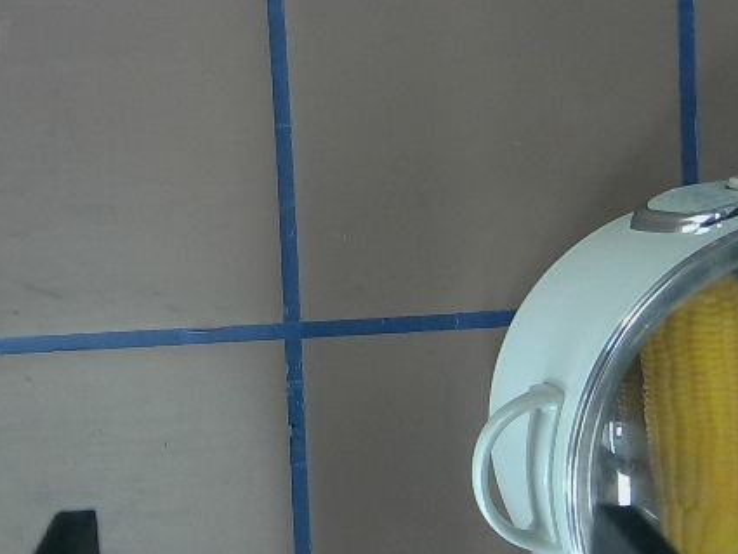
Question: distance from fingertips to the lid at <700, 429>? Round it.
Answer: 31 cm in a straight line.

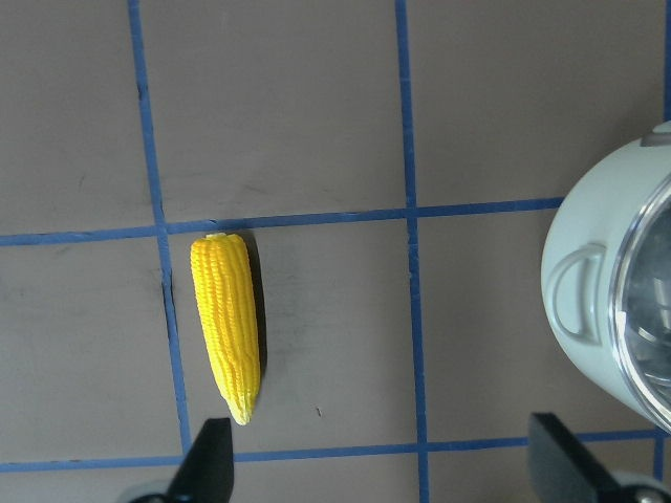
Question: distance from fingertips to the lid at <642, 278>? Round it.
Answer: 34 cm in a straight line.

